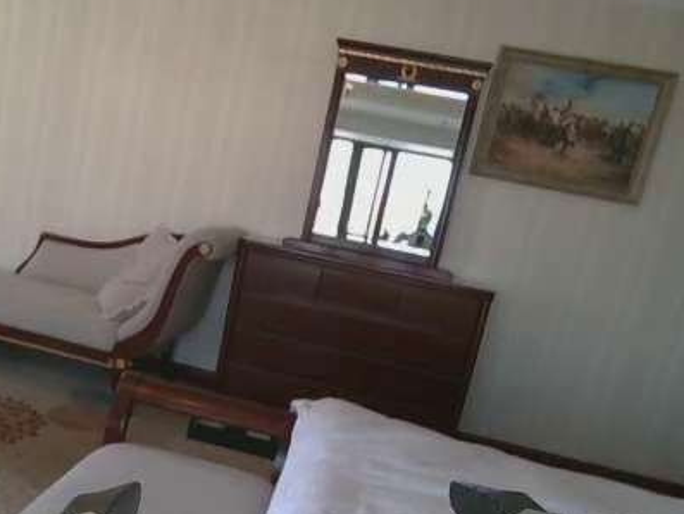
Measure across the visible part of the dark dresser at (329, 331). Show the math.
Actual span: about 113.4 cm
Endpoints: (229, 313), (475, 357)
Span in the image = sqrt((475 - 229)^2 + (357 - 313)^2) = 250 px
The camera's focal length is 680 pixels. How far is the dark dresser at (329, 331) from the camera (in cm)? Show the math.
Distance from the camera = focal length * actual span / span in the image = 680 * 113.4 / 250 = 308.4 cm
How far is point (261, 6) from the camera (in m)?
3.394
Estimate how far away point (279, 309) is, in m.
3.146
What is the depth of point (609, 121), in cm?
320.3
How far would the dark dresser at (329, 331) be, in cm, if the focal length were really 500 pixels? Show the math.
Distance from the camera = focal length * actual span / span in the image = 500 * 113.4 / 250 = 226.8 cm
